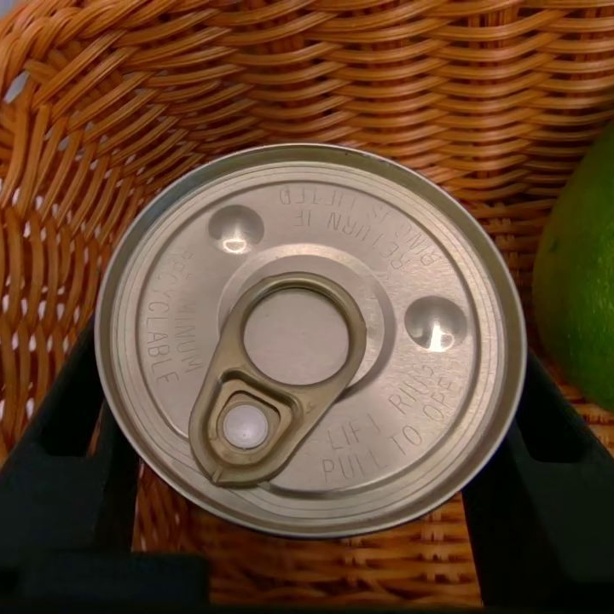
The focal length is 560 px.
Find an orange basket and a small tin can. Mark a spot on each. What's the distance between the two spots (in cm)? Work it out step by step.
Orange basket: pixel (112, 90), depth ≈ 14.3 cm
Small tin can: pixel (309, 321), depth ≈ 8.5 cm
Gap in the image plane ≈ 7.3 cm
Depth gap = 14.3 - 8.5 = 5.8 cm
Total distance = √(gap in the image plane² + depth gap²) = √(7.3² + 5.8²) = 9.3 cm
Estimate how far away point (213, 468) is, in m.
0.08
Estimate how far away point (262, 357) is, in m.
0.08
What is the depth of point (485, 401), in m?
0.08
